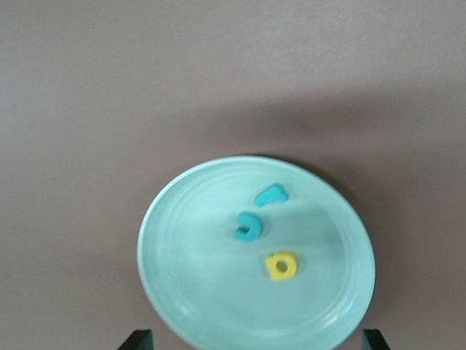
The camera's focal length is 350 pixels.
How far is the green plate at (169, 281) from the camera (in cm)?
28.8
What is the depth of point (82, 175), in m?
0.30
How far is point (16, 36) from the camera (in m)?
0.27
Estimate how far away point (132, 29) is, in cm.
25.8
